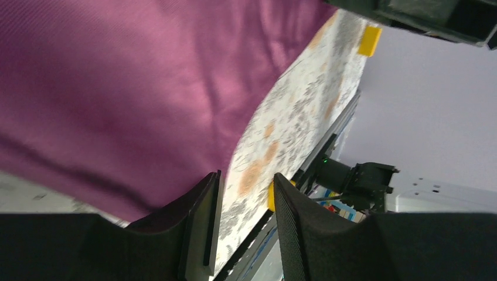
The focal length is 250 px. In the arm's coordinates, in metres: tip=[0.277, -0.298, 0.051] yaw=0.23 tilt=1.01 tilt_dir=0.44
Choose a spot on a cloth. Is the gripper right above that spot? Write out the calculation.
Cloth: pixel (139, 78)
Spot straight below the gripper: (200, 153)
Offset right in the image ≈ -0.029 m
Offset up in the image ≈ 0.064 m
Image right, in the arm's axes = (cos(yaw), sin(yaw)) = (cos(0.23), sin(0.23)) = (0.974, 0.228)
Image up, in the arm's axes = (-sin(yaw), cos(yaw)) = (-0.228, 0.974)
Move = offset right × image right + offset up × image up = -0.029 × (0.974, 0.228) + 0.064 × (-0.228, 0.974) = (-0.043, 0.056) m
Goal = tip + move = (0.277, -0.298) + (-0.043, 0.056) = (0.234, -0.242) m
Length of the move = √((-0.043)² + 0.056²) = 0.071 m
Lined up (within 0.02 m)? 0.071 ≥ 0.02, so no
